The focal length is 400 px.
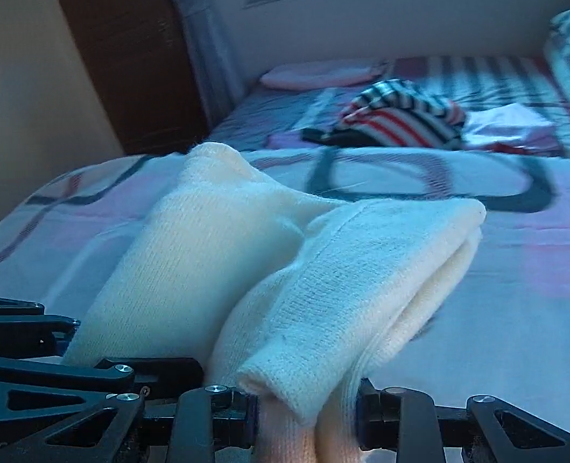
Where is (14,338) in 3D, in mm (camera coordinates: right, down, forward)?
(-125, 45, 150)

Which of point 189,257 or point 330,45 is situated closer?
point 189,257

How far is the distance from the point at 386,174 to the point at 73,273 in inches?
13.86

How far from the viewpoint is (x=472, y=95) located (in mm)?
1166

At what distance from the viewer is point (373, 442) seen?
87 mm

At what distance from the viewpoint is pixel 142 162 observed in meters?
0.600

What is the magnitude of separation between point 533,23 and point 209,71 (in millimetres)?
1526

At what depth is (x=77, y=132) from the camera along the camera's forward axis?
231.9 centimetres

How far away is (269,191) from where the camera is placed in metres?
0.197

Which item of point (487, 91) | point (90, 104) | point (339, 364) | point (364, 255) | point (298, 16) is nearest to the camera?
point (339, 364)

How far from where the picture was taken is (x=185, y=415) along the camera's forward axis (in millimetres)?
79

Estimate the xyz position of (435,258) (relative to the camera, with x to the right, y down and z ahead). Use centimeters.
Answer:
(5.0, 0.8, 12.8)

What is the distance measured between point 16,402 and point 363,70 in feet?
5.333

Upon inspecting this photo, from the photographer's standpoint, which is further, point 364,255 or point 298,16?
point 298,16

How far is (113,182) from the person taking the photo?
0.572m

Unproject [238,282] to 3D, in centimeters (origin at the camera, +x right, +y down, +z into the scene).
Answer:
(-2.0, 2.2, 17.2)

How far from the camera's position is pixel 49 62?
2.051 meters

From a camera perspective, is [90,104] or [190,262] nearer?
[190,262]

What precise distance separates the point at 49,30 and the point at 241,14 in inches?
51.24

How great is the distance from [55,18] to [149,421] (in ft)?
9.167

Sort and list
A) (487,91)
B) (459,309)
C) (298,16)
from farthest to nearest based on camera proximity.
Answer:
(298,16) → (487,91) → (459,309)

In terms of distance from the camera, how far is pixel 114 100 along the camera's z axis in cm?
234.9

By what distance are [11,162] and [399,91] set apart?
2155 mm
